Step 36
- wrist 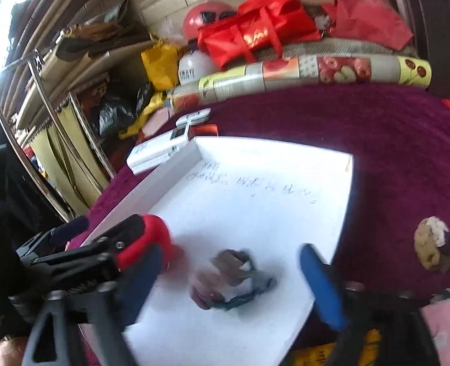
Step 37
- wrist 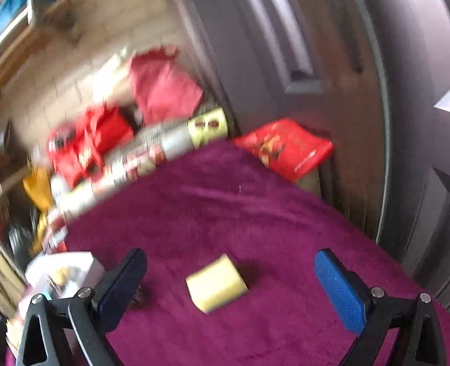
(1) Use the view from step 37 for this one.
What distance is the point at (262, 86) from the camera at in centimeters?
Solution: approximately 74.1 centimeters
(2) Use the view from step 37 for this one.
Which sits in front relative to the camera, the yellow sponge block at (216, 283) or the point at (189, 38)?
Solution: the yellow sponge block at (216, 283)
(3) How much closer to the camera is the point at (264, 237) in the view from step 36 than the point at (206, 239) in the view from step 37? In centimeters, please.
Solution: 11.0 centimeters
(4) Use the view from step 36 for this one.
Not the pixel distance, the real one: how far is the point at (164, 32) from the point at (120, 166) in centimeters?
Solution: approximately 76.2 centimeters
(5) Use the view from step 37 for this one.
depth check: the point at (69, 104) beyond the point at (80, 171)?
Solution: yes
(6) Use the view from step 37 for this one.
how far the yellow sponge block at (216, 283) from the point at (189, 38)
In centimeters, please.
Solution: approximately 92.9 centimeters
